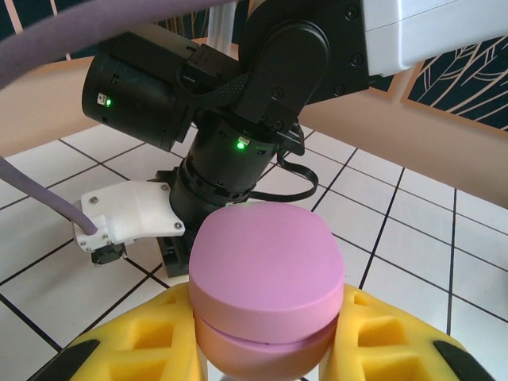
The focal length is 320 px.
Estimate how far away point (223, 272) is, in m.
0.071
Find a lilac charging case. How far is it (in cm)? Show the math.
Location: (267, 267)
Endpoints: (189, 291), (343, 291)
Size in pixels = 343 - 189 = 154 px
True size ~ 3.5 cm
Depth = focal length * true size / size in pixels = 320 * 3.5 / 154 = 7.3 cm
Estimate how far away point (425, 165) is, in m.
0.672
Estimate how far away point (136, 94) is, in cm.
18.7
